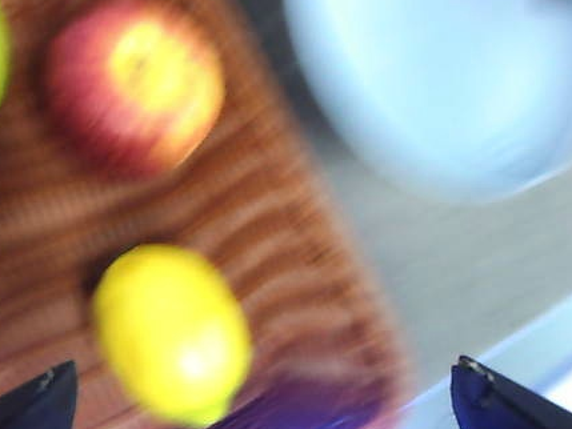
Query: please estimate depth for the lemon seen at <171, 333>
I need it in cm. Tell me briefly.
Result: The camera is separated from the lemon seen at <171, 333> by 22.7 centimetres.
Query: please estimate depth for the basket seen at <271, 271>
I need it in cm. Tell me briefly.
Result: The camera is separated from the basket seen at <271, 271> by 30.6 centimetres.
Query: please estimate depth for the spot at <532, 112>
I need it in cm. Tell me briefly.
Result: The camera is separated from the spot at <532, 112> by 36.4 centimetres.
